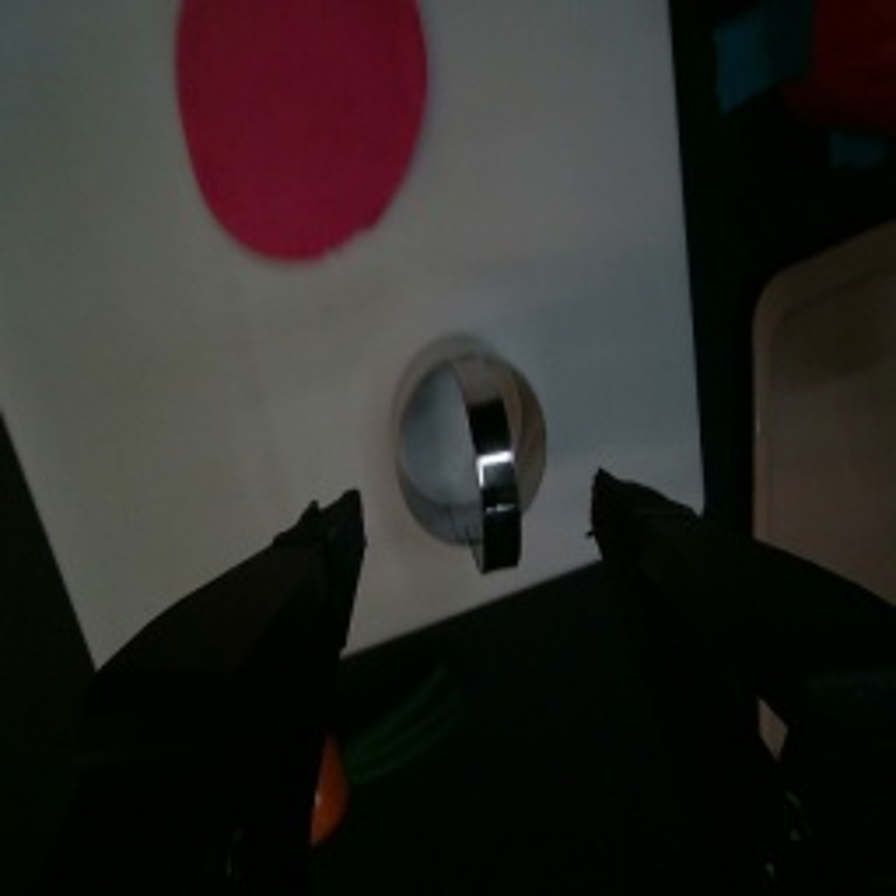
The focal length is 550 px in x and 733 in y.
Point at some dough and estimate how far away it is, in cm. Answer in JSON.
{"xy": [302, 124], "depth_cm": 20.1}
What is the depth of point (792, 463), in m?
0.260
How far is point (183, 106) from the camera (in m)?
0.193
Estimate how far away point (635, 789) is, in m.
0.300
